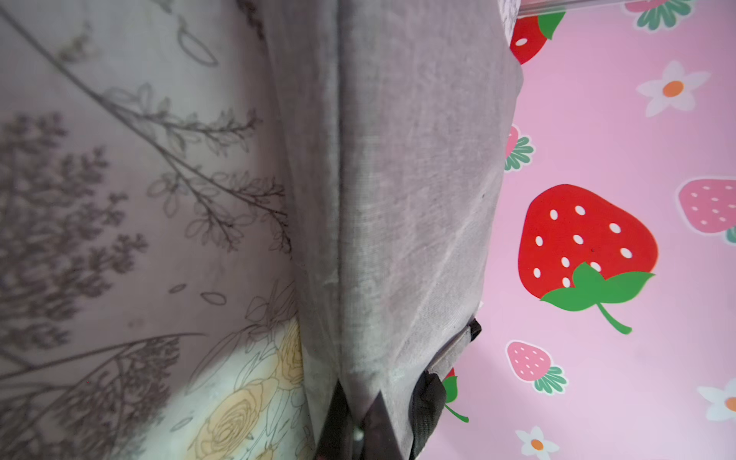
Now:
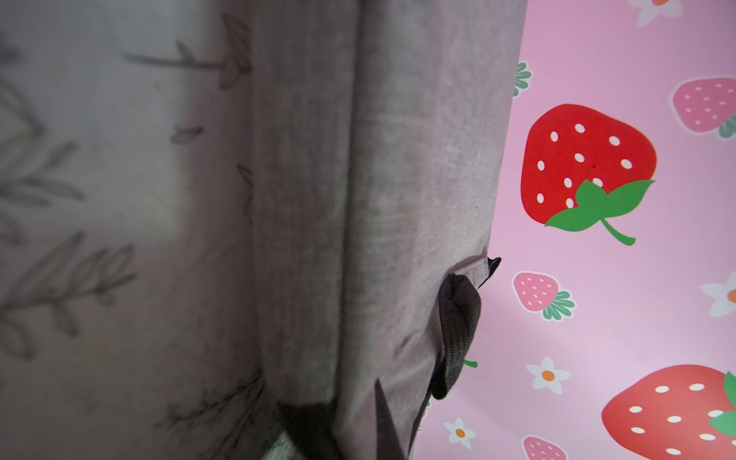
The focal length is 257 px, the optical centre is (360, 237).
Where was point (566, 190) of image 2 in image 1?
[563, 269]
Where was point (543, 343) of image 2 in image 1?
[533, 412]
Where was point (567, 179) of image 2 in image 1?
[565, 259]
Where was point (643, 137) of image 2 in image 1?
[644, 229]
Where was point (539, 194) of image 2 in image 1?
[536, 269]
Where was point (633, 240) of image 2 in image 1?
[629, 330]
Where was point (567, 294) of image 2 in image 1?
[559, 371]
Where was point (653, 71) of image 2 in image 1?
[659, 163]
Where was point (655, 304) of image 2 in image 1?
[648, 397]
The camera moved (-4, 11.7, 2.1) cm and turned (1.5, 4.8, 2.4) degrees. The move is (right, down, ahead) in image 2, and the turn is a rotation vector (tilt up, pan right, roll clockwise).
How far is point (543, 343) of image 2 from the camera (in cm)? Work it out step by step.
Match in image 1: (533, 412)
Lens distortion: small, but non-square pixels can throw off triangulation
Depth ≈ 45.2 cm
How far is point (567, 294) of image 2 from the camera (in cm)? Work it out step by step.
Match in image 1: (559, 371)
Lens distortion: small, but non-square pixels can throw off triangulation
Depth ≈ 42.7 cm
